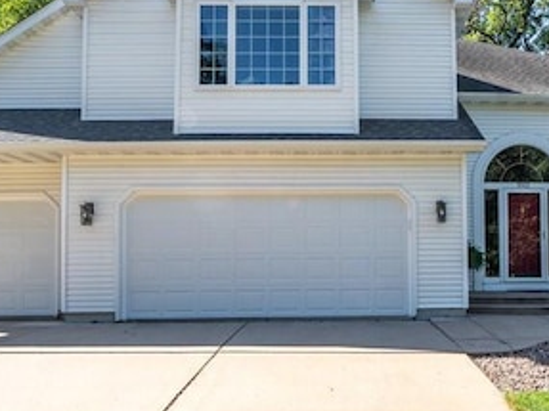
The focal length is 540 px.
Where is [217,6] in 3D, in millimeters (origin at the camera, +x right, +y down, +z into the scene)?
(-952, -3654, 10879)

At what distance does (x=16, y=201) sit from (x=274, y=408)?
28.1 feet

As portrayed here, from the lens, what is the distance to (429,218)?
960 centimetres

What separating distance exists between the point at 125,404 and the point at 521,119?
10.7 meters

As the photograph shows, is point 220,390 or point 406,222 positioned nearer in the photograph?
point 220,390

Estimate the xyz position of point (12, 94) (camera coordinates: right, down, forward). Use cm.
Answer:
(-516, -217, 1243)

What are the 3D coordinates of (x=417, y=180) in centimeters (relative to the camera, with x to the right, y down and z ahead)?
(266, -45, 971)

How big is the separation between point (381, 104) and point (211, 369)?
6691mm

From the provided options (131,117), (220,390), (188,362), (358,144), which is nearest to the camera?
(220,390)

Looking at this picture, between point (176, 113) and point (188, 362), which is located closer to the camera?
point (188, 362)

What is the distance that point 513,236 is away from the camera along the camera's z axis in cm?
1162

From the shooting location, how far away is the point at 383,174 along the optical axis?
979cm

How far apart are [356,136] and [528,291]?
5232 millimetres

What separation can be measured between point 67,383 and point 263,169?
17.6ft

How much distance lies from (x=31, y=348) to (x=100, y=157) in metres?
3.89

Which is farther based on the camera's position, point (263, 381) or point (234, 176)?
point (234, 176)

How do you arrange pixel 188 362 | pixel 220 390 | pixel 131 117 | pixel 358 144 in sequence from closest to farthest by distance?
pixel 220 390 → pixel 188 362 → pixel 358 144 → pixel 131 117

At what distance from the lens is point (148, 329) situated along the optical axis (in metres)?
9.18

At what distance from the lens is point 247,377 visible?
562 cm

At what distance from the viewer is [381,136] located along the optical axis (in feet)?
31.7

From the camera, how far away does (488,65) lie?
1379 centimetres

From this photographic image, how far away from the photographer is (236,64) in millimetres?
10684

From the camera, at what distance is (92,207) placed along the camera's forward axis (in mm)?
10445
